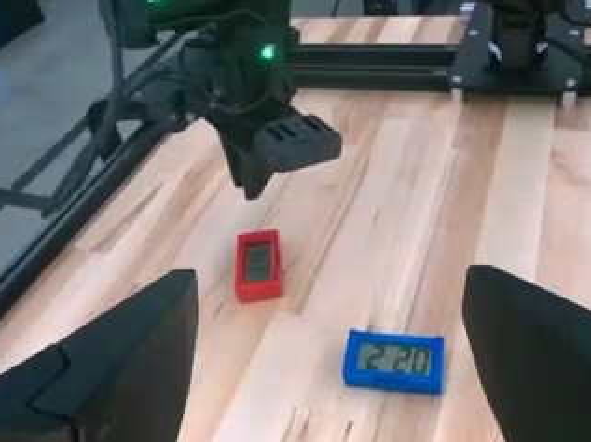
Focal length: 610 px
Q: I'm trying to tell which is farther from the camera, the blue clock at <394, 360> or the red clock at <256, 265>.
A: The red clock.
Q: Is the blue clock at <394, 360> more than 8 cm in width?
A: No.
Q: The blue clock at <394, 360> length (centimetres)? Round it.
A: 6 cm.
